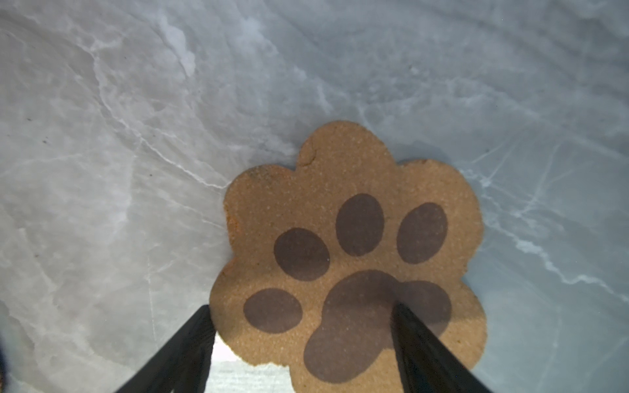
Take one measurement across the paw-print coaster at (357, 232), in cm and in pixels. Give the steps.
True size ≈ 10.1 cm
Edge pixels: (234, 257), (471, 257)
Apparent size = 471 - 234 = 237 px
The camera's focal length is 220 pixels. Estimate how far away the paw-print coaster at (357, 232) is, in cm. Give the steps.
Depth = focal length * true size / apparent size = 220 * 10.1 / 237 = 9.4 cm
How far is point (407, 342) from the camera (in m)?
0.08
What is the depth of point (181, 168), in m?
0.10
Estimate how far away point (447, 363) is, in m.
0.06
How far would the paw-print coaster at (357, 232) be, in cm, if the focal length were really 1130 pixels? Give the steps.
Depth = focal length * true size / apparent size = 1130 * 10.1 / 237 = 48.2 cm
